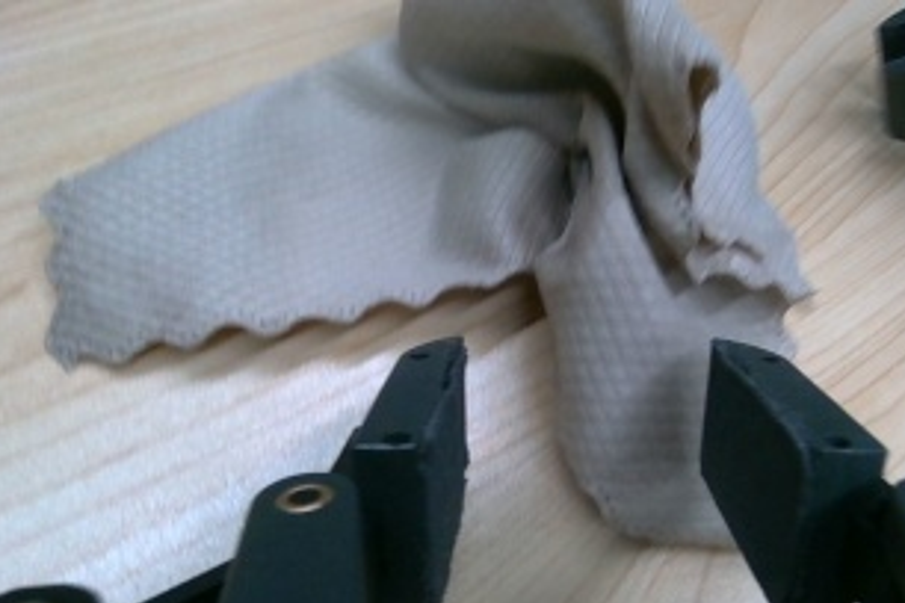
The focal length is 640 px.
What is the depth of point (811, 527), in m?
0.07
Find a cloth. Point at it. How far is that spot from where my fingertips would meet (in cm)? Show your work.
Where the fingertips would meet: pixel (581, 366), depth ~ 11.2 cm
Cloth: pixel (489, 223), depth ~ 13.9 cm
Ahead = object depth - fingertip depth = 13.9 - 11.2 = 2.7 cm
Right of the fingertips ~ -1.7 cm
Down from the fingertips ~ -3.1 cm
Distance = sqrt(ahead**2 + right**2 + down**2) = sqrt(2.7**2 + (-1.7)**2 + (-3.1)**2) = 4.4 cm
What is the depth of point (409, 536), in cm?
7.3
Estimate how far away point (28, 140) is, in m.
0.14
